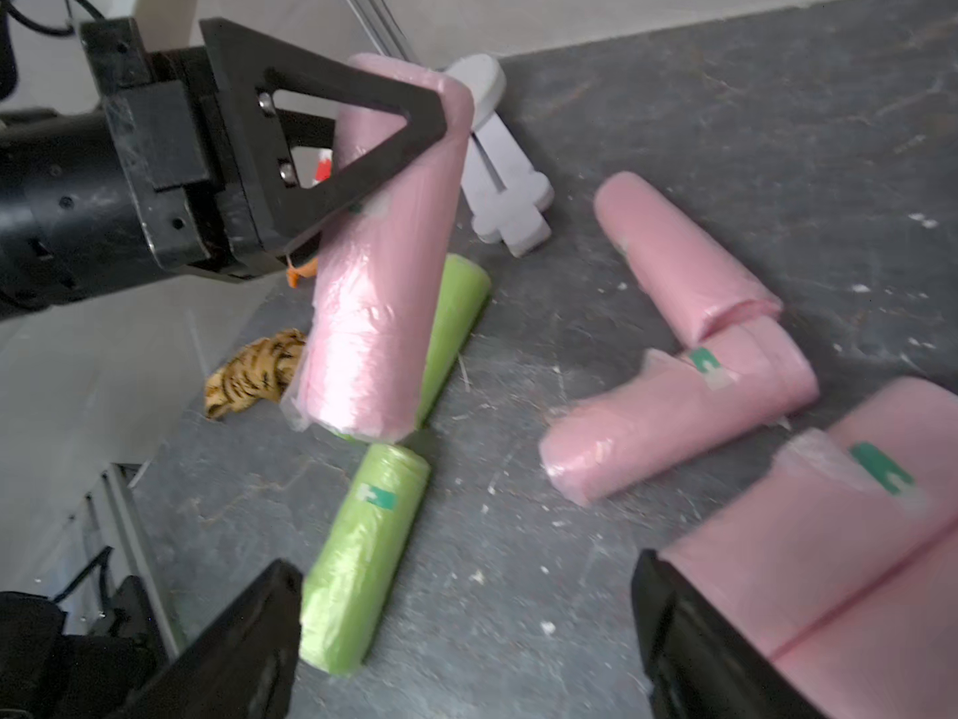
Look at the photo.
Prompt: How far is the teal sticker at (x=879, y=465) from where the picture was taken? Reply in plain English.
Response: About 18.4 centimetres.

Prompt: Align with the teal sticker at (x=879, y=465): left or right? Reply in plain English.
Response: Right for the teal sticker at (x=879, y=465).

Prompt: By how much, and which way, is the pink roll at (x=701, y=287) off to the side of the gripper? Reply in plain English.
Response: 13.2 centimetres right, roughly.

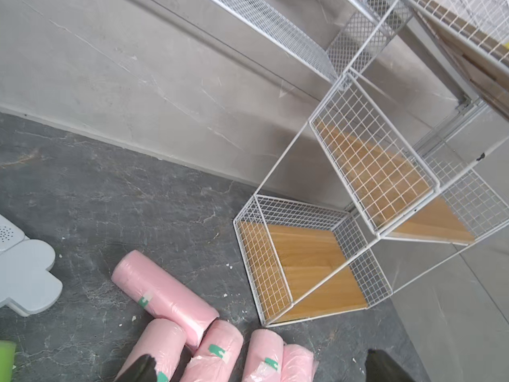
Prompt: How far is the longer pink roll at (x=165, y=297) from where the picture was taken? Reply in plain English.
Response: About 32.8 centimetres.

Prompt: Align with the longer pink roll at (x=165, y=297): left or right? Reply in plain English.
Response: Left for the longer pink roll at (x=165, y=297).

